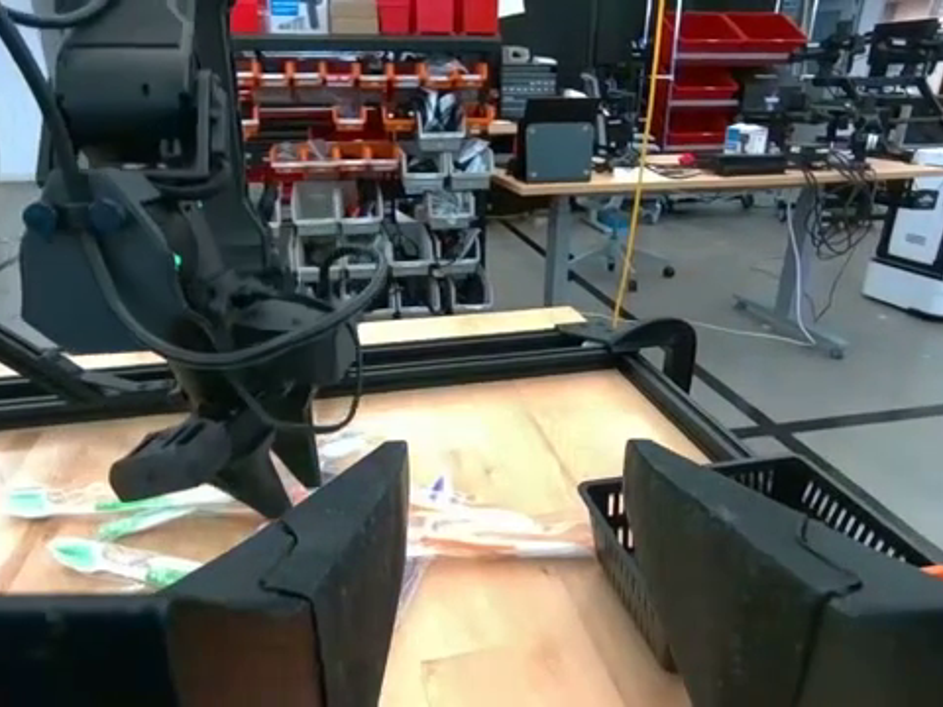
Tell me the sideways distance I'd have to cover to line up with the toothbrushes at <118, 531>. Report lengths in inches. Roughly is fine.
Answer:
9 left
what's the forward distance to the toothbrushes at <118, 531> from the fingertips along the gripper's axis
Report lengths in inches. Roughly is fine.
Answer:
10
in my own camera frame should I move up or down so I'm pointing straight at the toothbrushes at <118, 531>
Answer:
down
